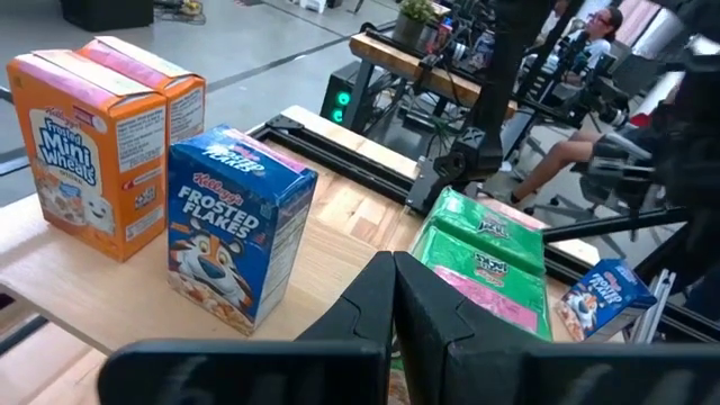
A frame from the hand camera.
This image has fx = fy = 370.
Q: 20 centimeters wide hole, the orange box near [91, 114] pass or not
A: Yes.
